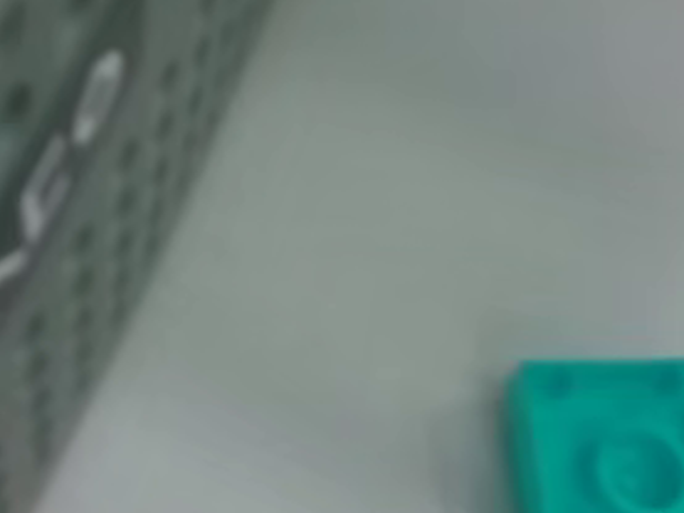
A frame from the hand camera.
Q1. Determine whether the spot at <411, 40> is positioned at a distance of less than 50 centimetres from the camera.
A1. yes

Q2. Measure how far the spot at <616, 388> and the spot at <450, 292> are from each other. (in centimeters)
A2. ~2.8 centimetres

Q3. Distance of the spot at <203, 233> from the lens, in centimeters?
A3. 22.8 centimetres, roughly.

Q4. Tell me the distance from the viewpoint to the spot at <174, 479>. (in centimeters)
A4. The camera is 21.3 centimetres from the spot at <174, 479>.

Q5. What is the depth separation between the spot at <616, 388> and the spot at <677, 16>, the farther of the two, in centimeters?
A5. Something like 3.7 centimetres.

